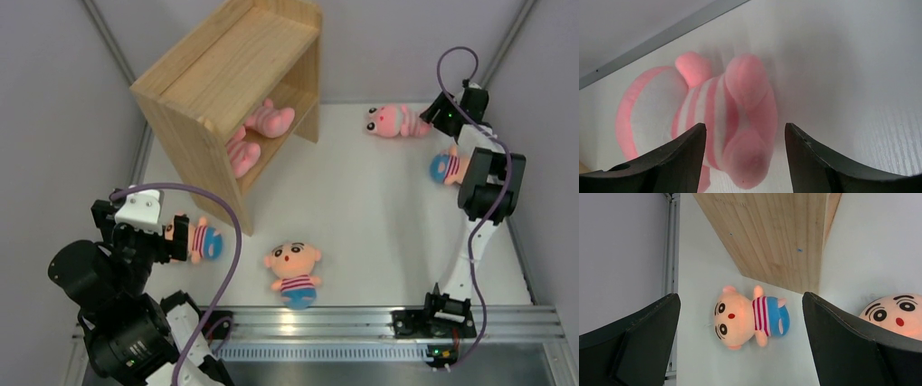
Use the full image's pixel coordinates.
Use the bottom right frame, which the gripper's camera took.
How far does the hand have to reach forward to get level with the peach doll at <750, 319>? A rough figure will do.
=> Estimated 6 inches.
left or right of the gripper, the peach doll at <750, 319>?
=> That's right.
